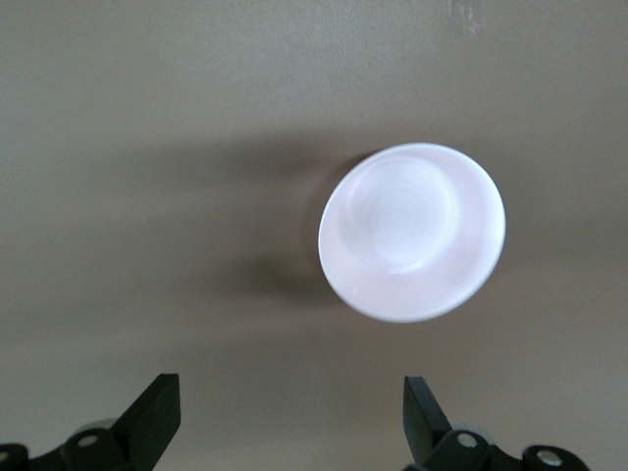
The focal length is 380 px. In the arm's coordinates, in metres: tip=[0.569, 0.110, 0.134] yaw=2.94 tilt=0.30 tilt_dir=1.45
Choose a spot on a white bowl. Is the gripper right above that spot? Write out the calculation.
White bowl: pixel (413, 231)
Spot straight below the gripper: (298, 248)
Offset right in the image ≈ 0.089 m
Offset up in the image ≈ 0.012 m
Image right, in the arm's axes = (cos(yaw), sin(yaw)) = (cos(2.94), sin(2.94)) = (-0.980, 0.200)
Image up, in the arm's axes = (-sin(yaw), cos(yaw)) = (-0.200, -0.980)
Move = offset right * image right + offset up * image up = 0.089 * (-0.980, 0.200) + 0.012 * (-0.200, -0.980) = (-0.090, 0.006) m
Goal = tip + move = (0.569, 0.110) + (-0.090, 0.006) = (0.479, 0.116) m
Length of the move = sqrt((-0.090)^2 + 0.006^2) = 0.090 m
Lined up (within 0.02 m)? 0.090 >= 0.02, so no
